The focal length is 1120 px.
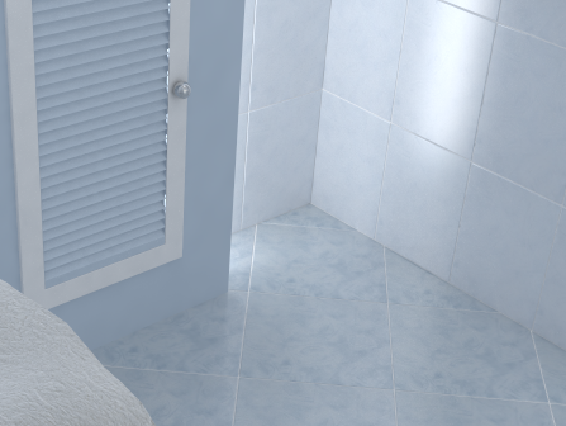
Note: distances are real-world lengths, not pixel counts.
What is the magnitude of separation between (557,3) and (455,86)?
13.4 inches

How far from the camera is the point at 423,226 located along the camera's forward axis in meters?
2.77

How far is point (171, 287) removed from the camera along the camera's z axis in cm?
251

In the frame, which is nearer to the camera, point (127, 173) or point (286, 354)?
point (127, 173)

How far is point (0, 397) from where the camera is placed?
1.99ft

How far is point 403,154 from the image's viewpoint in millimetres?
2756

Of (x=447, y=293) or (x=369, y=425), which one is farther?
(x=447, y=293)

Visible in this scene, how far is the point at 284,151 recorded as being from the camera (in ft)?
9.52

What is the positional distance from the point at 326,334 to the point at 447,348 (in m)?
0.28

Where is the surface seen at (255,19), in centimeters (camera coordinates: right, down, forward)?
(-6, -45, 264)

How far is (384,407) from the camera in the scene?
7.61 ft

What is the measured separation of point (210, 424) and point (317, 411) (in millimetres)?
224

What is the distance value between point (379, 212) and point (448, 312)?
0.36 meters

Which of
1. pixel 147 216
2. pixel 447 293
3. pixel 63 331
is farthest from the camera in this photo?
pixel 447 293

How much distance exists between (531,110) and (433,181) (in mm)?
352

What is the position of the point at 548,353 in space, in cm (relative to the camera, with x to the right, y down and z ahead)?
(60, 32, 254)

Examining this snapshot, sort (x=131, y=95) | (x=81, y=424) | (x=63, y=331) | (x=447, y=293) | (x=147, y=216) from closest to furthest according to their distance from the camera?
(x=81, y=424), (x=63, y=331), (x=131, y=95), (x=147, y=216), (x=447, y=293)

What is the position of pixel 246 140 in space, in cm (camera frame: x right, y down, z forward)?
(-9, -18, 279)

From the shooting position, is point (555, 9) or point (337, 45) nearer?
point (555, 9)

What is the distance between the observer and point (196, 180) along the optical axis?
2430 mm

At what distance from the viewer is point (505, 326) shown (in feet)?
8.59

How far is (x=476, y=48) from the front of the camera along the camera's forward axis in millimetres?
2500

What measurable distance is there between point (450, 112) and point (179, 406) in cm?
93
